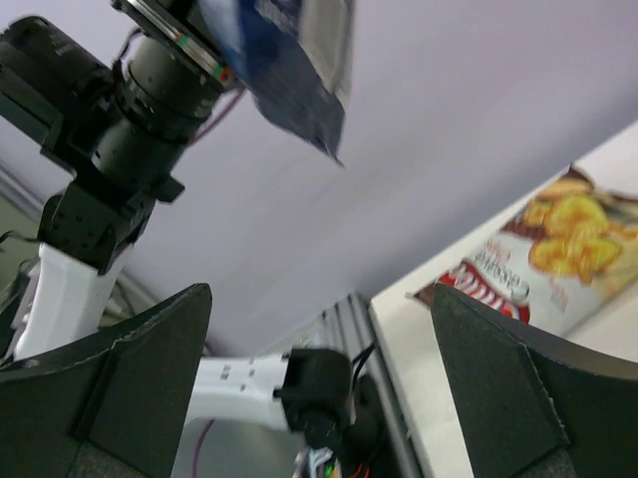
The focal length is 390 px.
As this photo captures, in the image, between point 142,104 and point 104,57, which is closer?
point 142,104

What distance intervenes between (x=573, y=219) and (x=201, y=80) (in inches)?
15.88

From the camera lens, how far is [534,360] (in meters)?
0.08

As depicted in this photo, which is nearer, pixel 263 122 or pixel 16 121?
pixel 16 121

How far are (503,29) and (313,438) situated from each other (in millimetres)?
613

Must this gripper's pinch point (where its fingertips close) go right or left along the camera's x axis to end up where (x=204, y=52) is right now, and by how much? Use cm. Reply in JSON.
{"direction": "left", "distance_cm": 6.1}

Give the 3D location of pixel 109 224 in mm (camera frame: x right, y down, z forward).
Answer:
(-167, -15, 303)

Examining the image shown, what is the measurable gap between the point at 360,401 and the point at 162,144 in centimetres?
38.4

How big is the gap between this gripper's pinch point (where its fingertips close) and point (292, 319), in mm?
620

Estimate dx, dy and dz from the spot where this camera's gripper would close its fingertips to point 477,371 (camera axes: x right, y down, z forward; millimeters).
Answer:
(44, 16, -43)

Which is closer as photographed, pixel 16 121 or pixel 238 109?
pixel 16 121

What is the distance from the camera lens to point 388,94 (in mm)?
595

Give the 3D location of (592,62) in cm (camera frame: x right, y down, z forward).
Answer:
(42.2, -28.3, 60.3)

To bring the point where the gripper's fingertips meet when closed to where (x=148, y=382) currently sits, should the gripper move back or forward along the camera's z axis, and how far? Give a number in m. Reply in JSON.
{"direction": "back", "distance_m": 0.050}

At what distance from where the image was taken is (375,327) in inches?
25.14

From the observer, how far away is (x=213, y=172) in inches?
24.46

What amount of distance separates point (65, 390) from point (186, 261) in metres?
0.64

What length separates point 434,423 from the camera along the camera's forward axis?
433mm

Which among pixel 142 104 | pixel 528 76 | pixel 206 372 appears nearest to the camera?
pixel 142 104

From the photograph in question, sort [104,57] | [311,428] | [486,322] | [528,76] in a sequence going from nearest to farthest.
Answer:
[486,322]
[311,428]
[104,57]
[528,76]

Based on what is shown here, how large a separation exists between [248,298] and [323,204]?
226 mm

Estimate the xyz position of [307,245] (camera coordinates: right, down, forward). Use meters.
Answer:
(-0.027, 0.004, 0.691)

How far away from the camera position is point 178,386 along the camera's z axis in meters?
0.12

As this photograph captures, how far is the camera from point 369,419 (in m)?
0.45

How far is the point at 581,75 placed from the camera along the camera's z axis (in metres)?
0.61

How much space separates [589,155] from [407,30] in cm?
34.8

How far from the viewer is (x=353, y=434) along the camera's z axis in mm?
433
